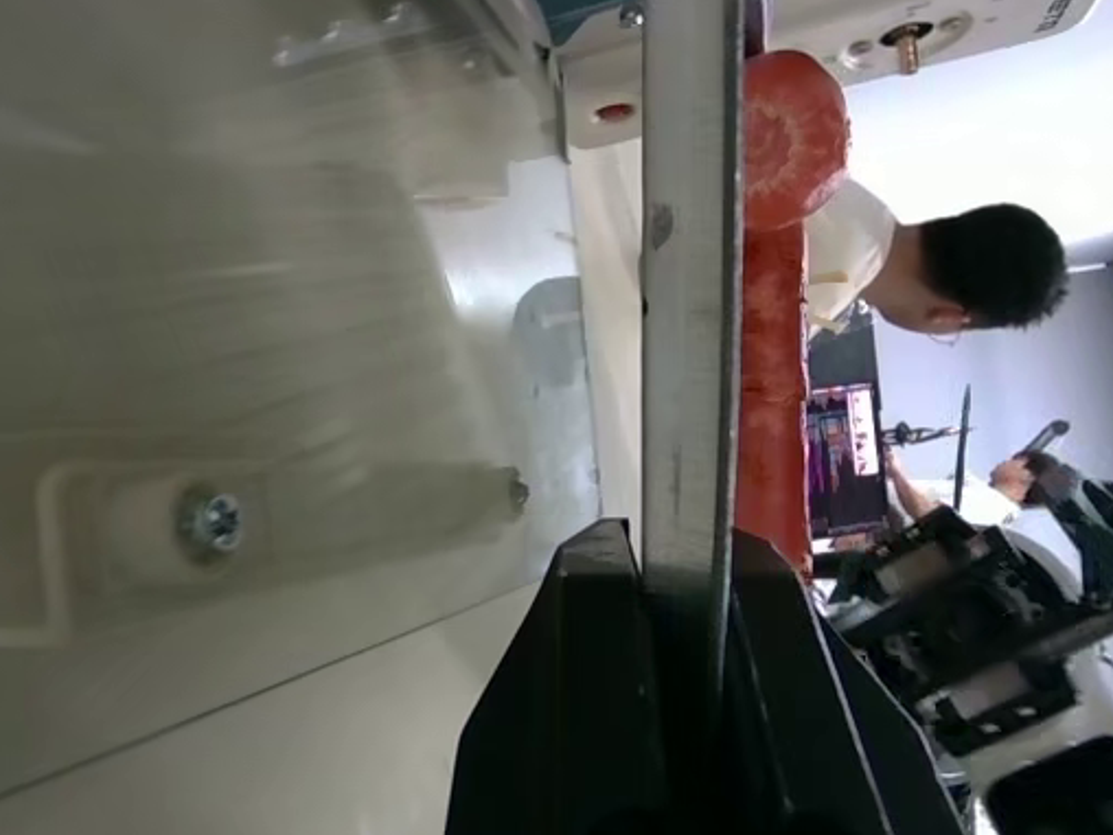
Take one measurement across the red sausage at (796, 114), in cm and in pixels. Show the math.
Physical span ~ 2.7 cm
Opposite edges: (795, 51), (798, 219)
Span in pixels = sqrt((798 - 795)**2 + (219 - 51)**2) = 168 px
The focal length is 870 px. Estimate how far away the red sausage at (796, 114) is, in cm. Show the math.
Distance from the camera = focal length * physical span / span in pixels = 870 * 2.7 / 168 = 14.0 cm
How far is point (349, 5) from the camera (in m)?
0.15
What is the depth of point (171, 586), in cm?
10.5
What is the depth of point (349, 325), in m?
0.14
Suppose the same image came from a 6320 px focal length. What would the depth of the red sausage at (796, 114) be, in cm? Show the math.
Distance from the camera = focal length * physical span / span in pixels = 6320 * 2.7 / 168 = 101.6 cm
